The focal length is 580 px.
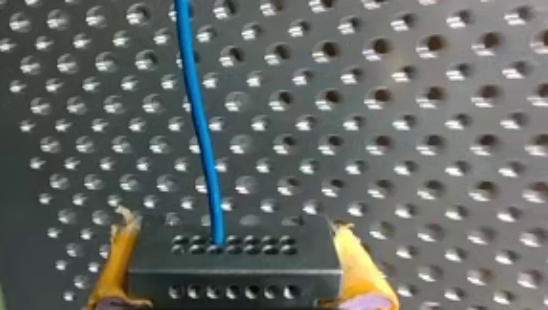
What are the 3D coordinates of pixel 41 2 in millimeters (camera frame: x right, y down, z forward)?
(-105, -69, 256)

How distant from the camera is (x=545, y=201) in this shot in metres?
0.243

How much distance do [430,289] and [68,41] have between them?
200mm

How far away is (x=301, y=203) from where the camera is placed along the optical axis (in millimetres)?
265

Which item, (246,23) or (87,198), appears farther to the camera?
(87,198)

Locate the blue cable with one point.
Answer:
(194, 98)

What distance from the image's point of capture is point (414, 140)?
0.245m

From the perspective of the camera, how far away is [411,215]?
0.845ft

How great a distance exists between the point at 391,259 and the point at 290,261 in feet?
0.522

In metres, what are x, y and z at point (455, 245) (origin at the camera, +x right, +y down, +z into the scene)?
(0.078, 0.040, 0.258)

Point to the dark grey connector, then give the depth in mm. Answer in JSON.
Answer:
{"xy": [234, 257], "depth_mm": 118}

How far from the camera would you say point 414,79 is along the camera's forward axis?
23.7 centimetres

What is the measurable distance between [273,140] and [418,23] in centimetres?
7.6

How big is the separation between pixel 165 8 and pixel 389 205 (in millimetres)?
129

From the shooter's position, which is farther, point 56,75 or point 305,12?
point 56,75

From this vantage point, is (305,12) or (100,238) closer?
(305,12)

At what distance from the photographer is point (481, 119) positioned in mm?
237

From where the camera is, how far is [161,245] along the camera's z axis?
12.1 centimetres

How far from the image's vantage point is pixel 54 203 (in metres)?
0.294
